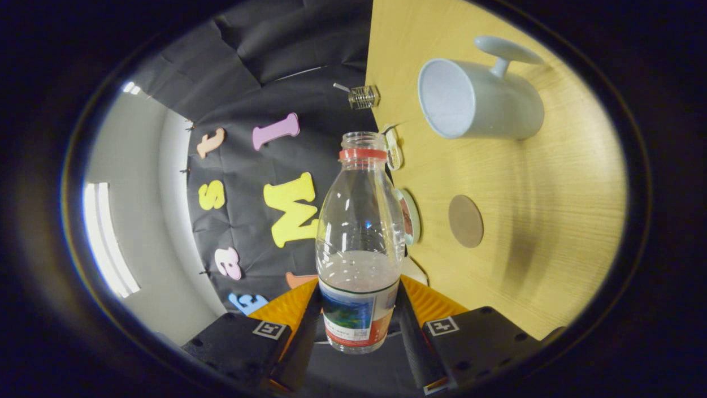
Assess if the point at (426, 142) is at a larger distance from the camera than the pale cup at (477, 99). Yes
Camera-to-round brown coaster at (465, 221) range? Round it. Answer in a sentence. In camera coordinates, the round brown coaster at (465, 221) has a depth of 31 centimeters.
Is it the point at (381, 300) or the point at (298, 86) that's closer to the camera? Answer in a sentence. In the comparison between the point at (381, 300) and the point at (298, 86), the closer to the camera is the point at (381, 300).
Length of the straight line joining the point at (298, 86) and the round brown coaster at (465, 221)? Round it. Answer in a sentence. As the crow flies, the point at (298, 86) to the round brown coaster at (465, 221) is 109 centimeters.
